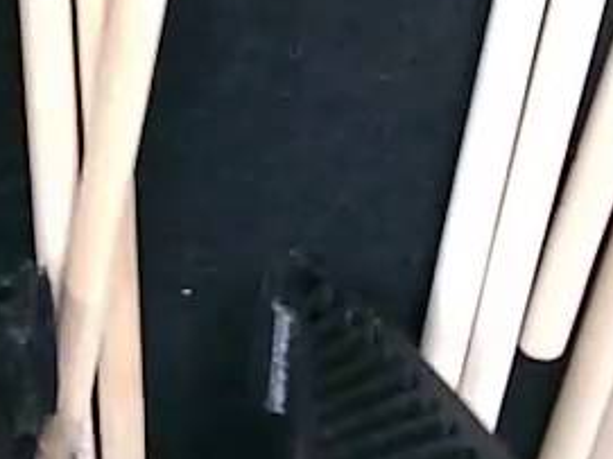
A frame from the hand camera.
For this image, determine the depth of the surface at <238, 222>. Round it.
13cm or so.
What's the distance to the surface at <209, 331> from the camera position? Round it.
The depth is 13cm.
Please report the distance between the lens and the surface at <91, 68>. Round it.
It's 12cm away.
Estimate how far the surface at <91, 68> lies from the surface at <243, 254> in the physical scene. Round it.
Straight line: 3cm.
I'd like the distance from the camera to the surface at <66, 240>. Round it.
Roughly 13cm from the viewpoint.
